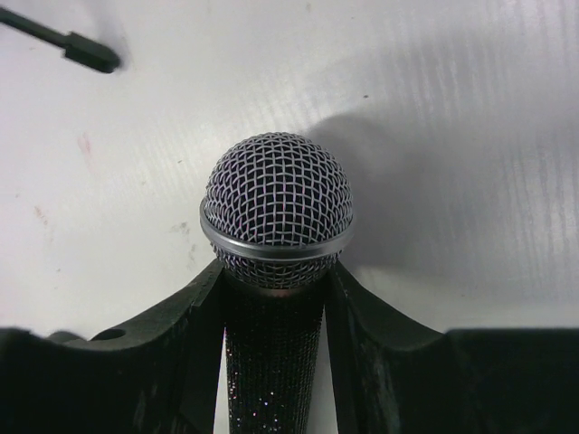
the surface at column 379, row 201 vs the surface at column 97, row 249, which is further away
Format: JSON
=> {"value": "surface at column 97, row 249"}
Not the pixel distance, the real one: how far is the surface at column 220, row 256 from the surface at column 379, row 201? Use mm. Format: JSON
=> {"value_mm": 68}
In this image, is the surface at column 79, row 228 over 400mm away from the camera? Format: JSON
=> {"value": false}
The surface at column 202, row 136 farther than the surface at column 327, row 77 by? Use mm. Format: JSON
=> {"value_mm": 34}
Give the range difference of the surface at column 125, row 32 relative to the surface at column 220, row 256. Use mm. Format: JSON
=> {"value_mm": 56}
Please estimate how far the surface at column 79, row 228 lies from the surface at column 202, row 136. Use mm. Format: JSON
=> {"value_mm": 129}
